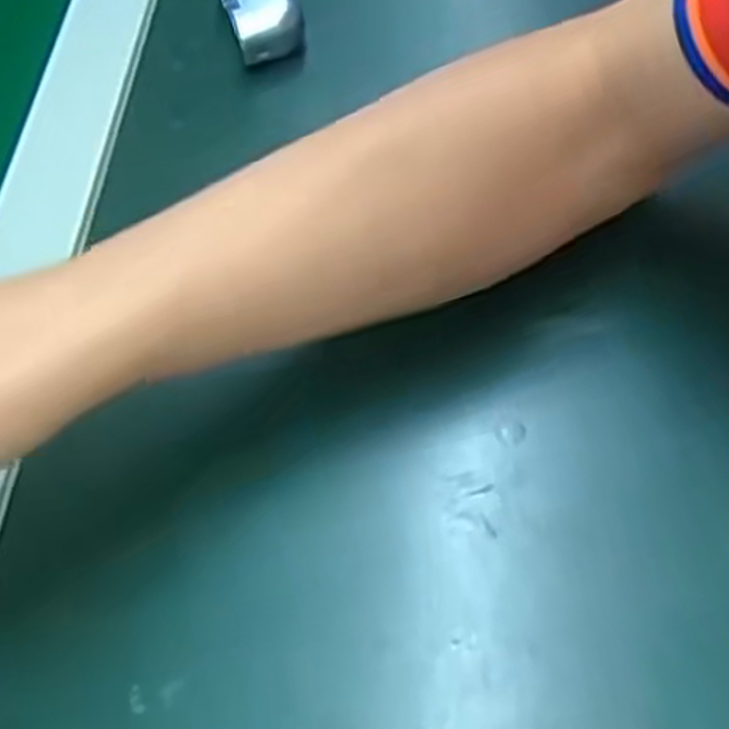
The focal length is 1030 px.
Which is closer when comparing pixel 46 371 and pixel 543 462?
pixel 46 371

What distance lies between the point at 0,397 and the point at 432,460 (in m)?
0.142

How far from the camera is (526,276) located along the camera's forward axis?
0.349 metres

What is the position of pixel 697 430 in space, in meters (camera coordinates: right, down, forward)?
(0.112, 0.022, 0.347)

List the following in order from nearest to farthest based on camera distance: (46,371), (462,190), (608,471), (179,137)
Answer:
(46,371), (462,190), (608,471), (179,137)

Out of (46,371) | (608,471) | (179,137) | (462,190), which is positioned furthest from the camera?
(179,137)

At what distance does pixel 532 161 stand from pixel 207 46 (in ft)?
0.702

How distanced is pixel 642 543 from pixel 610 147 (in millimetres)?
129

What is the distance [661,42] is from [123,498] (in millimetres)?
220

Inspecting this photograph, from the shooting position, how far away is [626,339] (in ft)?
1.158

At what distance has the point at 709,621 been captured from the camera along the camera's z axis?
33.0 centimetres

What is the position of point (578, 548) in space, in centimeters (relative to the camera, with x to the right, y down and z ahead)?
(7.0, 6.0, 34.1)

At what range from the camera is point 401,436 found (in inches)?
13.50

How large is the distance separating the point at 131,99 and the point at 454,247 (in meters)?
0.192

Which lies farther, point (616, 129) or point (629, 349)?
point (629, 349)

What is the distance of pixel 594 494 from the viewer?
34.5 centimetres

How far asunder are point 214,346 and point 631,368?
0.145m

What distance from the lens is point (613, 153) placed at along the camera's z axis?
0.323 meters

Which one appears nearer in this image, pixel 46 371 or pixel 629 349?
pixel 46 371

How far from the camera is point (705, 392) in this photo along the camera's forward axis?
349 mm

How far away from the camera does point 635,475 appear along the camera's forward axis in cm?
34.5

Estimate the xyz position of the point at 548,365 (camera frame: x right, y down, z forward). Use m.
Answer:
(0.063, 0.000, 0.351)

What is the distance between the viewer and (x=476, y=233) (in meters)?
0.322
